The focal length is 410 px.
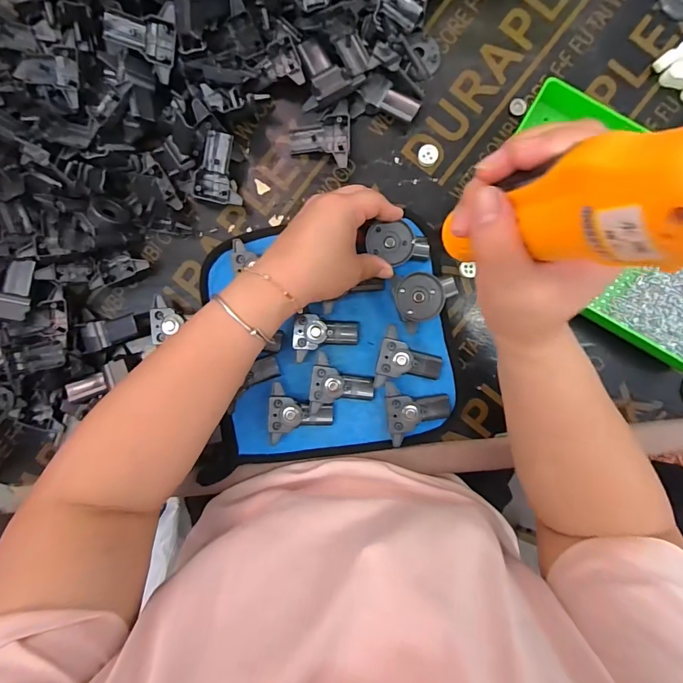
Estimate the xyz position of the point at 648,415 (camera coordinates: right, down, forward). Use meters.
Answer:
(0.282, 0.068, 0.378)

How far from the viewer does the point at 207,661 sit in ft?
0.673

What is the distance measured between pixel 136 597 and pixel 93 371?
210 millimetres

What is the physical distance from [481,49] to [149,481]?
45.8cm

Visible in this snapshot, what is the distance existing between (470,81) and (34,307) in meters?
0.447

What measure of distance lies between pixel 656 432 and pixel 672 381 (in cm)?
4.9

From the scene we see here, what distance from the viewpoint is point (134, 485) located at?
0.279 meters

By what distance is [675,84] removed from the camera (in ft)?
1.191

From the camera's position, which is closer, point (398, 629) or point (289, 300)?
point (398, 629)

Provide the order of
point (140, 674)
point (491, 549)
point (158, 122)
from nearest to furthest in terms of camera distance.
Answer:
point (140, 674), point (491, 549), point (158, 122)

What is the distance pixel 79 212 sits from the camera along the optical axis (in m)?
0.367

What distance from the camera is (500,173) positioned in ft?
0.584

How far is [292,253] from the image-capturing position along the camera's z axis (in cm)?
29.4

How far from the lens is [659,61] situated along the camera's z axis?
0.358m

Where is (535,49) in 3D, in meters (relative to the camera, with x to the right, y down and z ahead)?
(0.177, -0.265, 0.373)

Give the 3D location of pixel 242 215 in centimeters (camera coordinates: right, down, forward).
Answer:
(-9.5, -12.1, 39.3)

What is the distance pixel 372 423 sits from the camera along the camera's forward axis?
0.391m

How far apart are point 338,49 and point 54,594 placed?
0.442m

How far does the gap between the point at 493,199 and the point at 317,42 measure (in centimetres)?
28.7

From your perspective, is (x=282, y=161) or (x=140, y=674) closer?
(x=140, y=674)

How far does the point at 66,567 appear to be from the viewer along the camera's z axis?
0.801ft

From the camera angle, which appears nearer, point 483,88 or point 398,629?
point 398,629

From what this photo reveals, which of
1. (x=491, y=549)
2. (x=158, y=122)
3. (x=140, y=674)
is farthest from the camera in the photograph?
(x=158, y=122)
